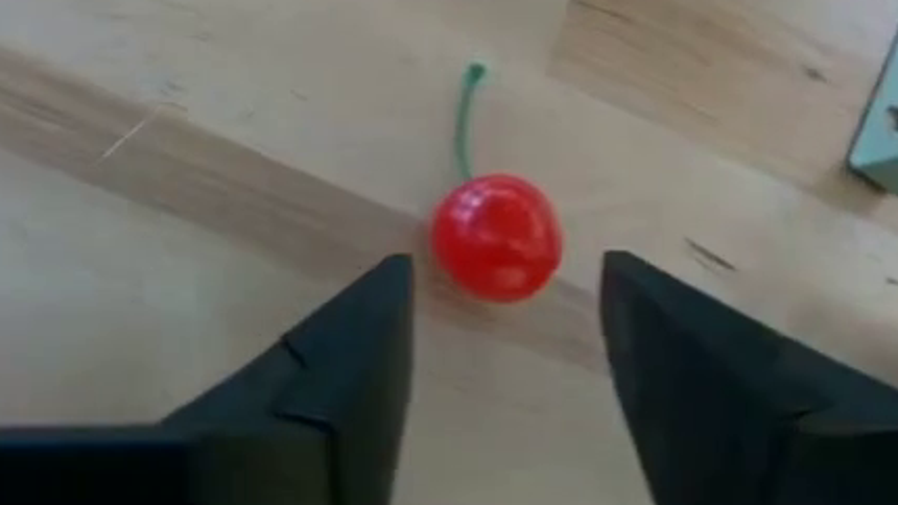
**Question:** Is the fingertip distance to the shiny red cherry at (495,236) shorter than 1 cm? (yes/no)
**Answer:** no

